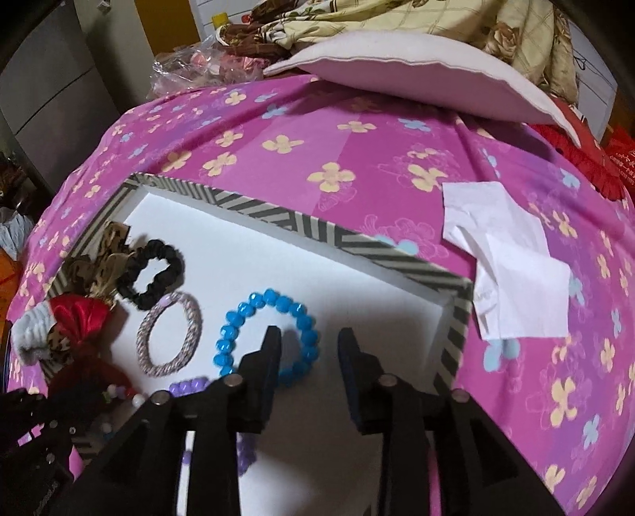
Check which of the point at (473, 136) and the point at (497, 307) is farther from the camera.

point at (473, 136)

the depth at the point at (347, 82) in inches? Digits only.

9.8

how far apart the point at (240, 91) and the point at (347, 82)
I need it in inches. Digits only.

10.1

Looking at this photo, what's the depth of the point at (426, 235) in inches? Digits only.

6.6

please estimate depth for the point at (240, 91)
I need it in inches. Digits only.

14.9

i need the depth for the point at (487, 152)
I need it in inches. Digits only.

7.6

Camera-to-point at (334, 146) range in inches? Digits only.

9.2

